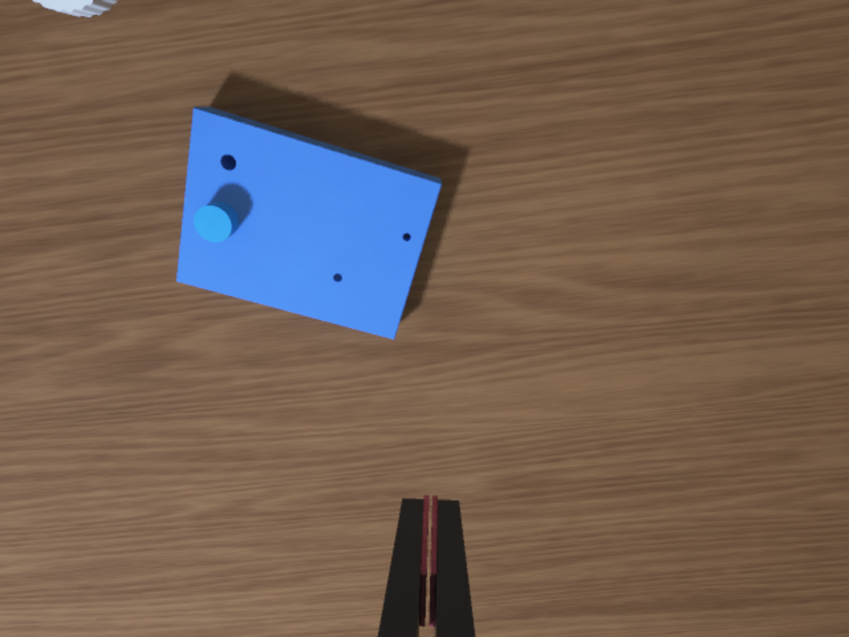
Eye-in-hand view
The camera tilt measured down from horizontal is 66 degrees.
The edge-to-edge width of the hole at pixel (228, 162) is 0.7 centimeters.
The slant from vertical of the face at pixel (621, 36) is 90 degrees.
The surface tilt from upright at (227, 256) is 90 degrees.
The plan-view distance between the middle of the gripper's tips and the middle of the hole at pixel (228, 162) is 11.3 centimeters.
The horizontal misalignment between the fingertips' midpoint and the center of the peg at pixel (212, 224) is 10.7 centimeters.
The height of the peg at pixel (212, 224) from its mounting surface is 1.0 centimeters.
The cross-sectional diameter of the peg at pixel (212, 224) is 1.7 centimeters.
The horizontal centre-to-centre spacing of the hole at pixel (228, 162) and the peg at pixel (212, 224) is 2.8 centimeters.
